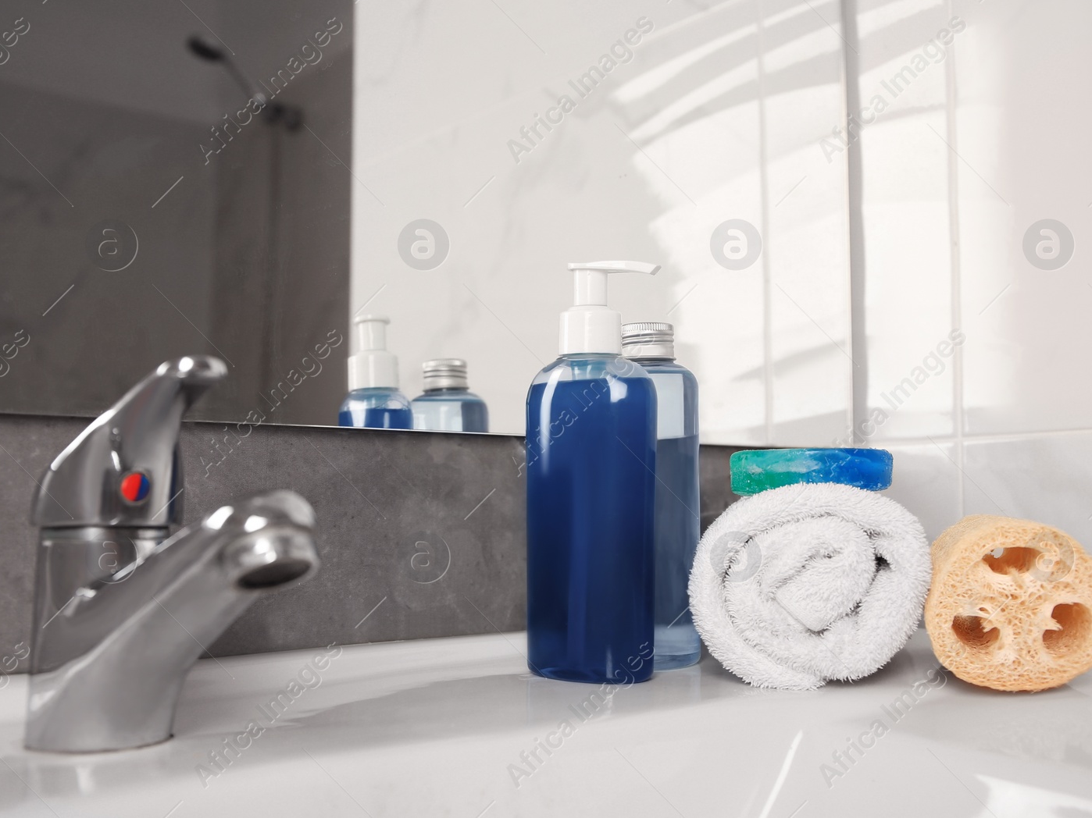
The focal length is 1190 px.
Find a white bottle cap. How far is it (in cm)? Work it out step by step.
Pixel: (594, 309)
Endpoints: (576, 353), (615, 260)
Span in the image = sqrt((615 - 576)**2 + (353 - 260)**2) = 101 px
Real span ~ 4.7 cm
Depth = focal length * real span / span in the image = 1190 * 4.7 / 101 = 55.4 cm
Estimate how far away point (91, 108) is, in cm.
55.3
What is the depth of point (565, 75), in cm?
71.7
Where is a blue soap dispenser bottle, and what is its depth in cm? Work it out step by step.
Pixel: (592, 496)
Endpoints: (588, 680), (592, 264)
Span in the image = sqrt((592 - 588)**2 + (680 - 264)**2) = 416 px
Real span ~ 19.2 cm
Depth = focal length * real span / span in the image = 1190 * 19.2 / 416 = 54.9 cm
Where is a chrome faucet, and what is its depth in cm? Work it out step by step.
Pixel: (142, 570)
Endpoints: (82, 749), (213, 360)
Span in the image = sqrt((213 - 82)**2 + (749 - 360)**2) = 410 px
Real span ~ 14.8 cm
Depth = focal length * real span / span in the image = 1190 * 14.8 / 410 = 43.0 cm
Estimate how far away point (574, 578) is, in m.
0.546
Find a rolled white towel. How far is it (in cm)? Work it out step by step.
Pixel: (809, 585)
Endpoints: (694, 612), (929, 555)
Span in the image = sqrt((929 - 694)**2 + (612 - 555)**2) = 242 px
Real span ~ 11.2 cm
Depth = focal length * real span / span in the image = 1190 * 11.2 / 242 = 55.1 cm
